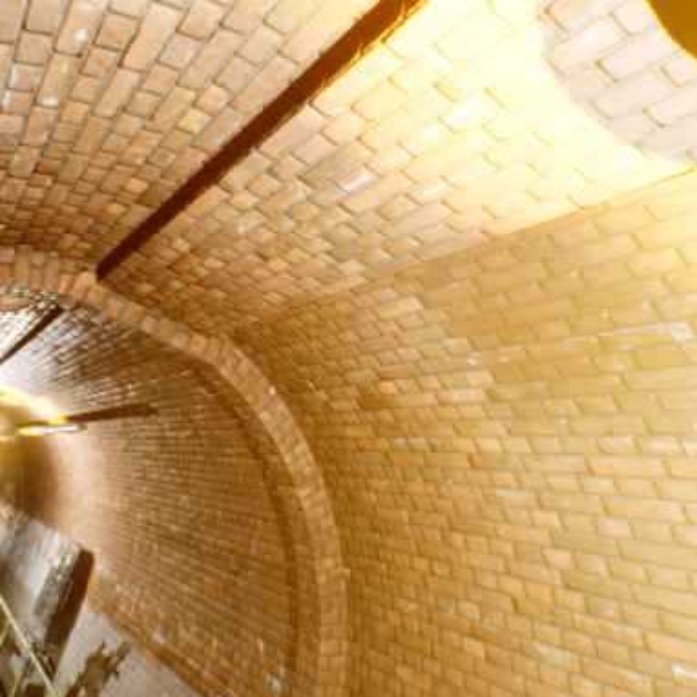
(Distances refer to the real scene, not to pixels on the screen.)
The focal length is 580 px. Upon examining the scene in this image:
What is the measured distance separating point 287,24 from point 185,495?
578 centimetres

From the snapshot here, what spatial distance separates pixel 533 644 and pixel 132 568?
5968 millimetres

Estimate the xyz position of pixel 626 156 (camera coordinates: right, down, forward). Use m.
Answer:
(0.70, -0.50, 1.58)

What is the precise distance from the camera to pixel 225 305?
320 cm

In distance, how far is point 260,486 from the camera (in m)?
5.06

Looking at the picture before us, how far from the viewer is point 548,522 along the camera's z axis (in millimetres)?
2988

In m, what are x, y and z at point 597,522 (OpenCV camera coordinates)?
(1.04, 0.73, 2.80)

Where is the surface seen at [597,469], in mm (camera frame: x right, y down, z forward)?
(1014, 489, 2695)

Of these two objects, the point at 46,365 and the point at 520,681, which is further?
the point at 46,365

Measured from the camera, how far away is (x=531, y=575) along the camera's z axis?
314cm

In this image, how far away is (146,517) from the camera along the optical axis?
294 inches

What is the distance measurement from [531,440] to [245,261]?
154cm

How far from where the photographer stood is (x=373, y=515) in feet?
13.1

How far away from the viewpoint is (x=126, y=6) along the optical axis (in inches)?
53.3

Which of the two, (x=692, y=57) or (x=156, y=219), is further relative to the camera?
(x=156, y=219)

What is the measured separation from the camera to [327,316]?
3.16 metres

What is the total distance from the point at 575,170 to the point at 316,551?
3.26 m

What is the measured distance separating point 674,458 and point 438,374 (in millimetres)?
992

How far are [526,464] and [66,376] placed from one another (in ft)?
17.6

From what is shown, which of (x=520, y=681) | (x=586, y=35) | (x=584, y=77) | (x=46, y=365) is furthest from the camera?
(x=46, y=365)

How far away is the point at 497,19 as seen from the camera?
128 cm

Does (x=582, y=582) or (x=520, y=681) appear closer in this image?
(x=582, y=582)

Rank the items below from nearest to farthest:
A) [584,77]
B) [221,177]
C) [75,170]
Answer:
1. [584,77]
2. [221,177]
3. [75,170]
